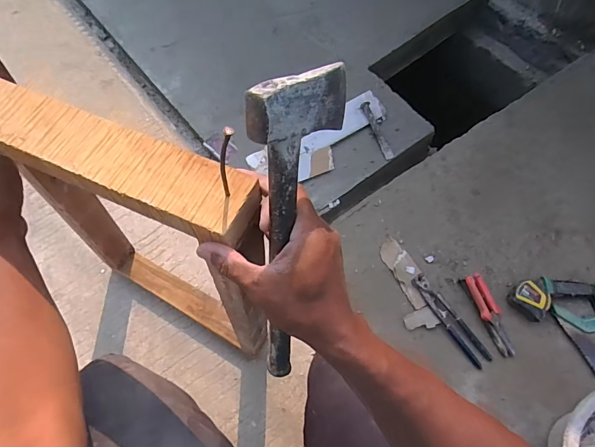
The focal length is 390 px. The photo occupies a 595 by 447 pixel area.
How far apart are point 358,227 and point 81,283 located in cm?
64.4

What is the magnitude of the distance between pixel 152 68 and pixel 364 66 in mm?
618

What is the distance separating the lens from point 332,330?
0.29 meters

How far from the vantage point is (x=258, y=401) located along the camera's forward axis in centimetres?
77.5

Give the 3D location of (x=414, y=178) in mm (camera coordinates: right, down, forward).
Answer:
(287, -111, 973)

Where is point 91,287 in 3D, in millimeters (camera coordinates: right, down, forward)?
(-456, 141, 865)

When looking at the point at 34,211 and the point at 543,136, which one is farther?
the point at 543,136

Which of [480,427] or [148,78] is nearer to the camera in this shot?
[480,427]

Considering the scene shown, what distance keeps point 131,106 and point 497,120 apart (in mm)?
972

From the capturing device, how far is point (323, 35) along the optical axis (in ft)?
4.01

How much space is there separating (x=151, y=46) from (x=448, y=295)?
1093 millimetres

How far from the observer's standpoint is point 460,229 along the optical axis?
93.7cm

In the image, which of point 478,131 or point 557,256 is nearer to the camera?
point 557,256

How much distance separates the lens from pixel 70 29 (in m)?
1.23

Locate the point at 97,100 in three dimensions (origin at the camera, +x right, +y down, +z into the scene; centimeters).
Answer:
(-54.6, -33.3, 108.2)

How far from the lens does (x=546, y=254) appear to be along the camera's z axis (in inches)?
35.92

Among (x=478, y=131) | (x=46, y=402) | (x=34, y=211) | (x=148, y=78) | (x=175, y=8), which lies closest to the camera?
(x=46, y=402)

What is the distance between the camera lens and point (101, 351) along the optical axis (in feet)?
2.62

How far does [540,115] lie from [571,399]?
781 millimetres

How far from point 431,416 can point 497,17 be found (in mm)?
1348

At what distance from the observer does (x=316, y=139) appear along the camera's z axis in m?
1.04

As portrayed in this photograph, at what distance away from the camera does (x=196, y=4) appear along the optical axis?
1.31 m

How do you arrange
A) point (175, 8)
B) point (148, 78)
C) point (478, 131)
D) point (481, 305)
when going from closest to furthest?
point (481, 305) < point (478, 131) < point (148, 78) < point (175, 8)
